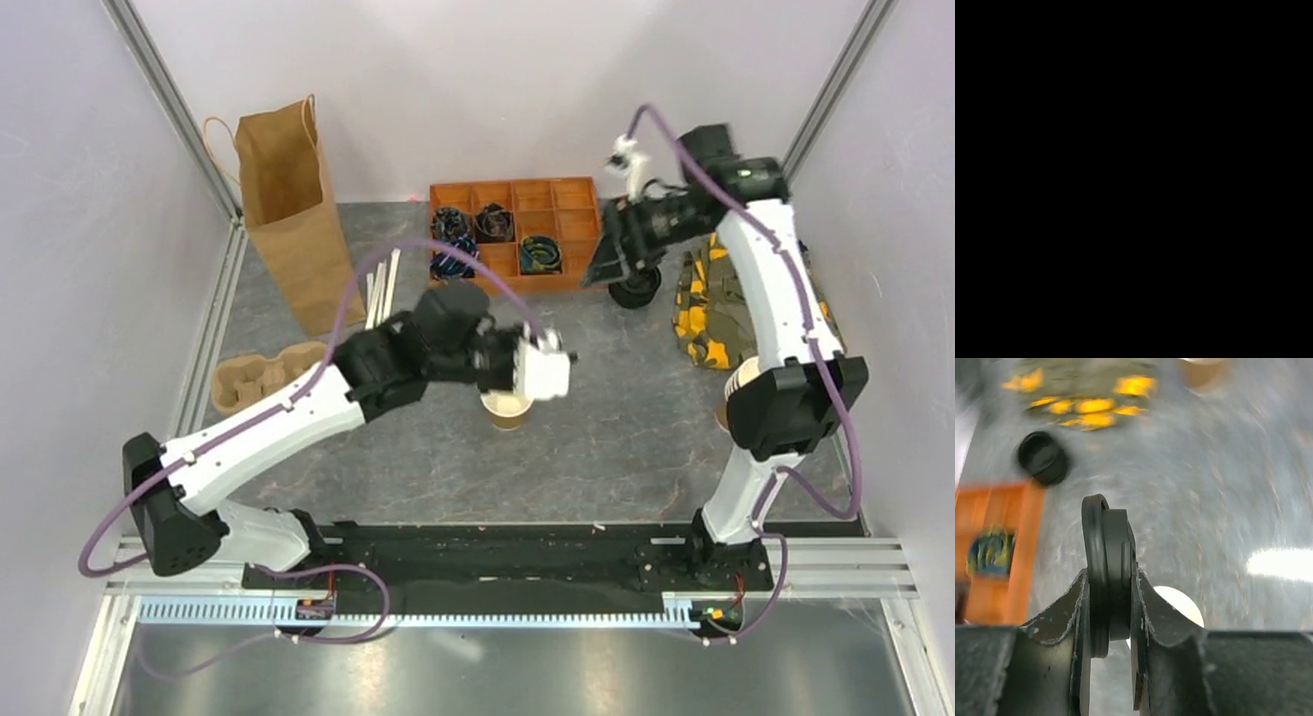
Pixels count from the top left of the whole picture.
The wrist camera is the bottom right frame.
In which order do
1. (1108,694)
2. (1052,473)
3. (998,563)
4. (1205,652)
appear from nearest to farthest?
(1205,652), (1108,694), (998,563), (1052,473)

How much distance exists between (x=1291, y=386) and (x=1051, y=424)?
41.7cm

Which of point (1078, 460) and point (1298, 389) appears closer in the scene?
point (1298, 389)

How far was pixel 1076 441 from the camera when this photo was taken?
0.542m

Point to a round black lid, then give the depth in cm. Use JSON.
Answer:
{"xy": [1105, 529], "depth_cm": 13.7}

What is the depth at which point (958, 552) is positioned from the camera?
1.801ft

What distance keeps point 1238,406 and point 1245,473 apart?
0.114 m

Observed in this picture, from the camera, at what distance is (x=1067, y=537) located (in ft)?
1.628

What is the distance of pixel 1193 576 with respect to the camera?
417mm

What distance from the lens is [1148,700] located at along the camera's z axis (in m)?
0.066

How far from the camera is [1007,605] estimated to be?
45.1 centimetres

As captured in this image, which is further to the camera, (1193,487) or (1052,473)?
(1052,473)

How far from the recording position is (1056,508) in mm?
519

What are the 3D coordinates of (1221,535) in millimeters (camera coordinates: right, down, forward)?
(123, -3, 420)

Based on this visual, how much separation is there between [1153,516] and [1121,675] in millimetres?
238

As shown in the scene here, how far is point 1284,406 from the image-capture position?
1.444 ft

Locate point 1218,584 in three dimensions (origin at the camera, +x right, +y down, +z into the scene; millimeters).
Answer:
(114, 64, 404)
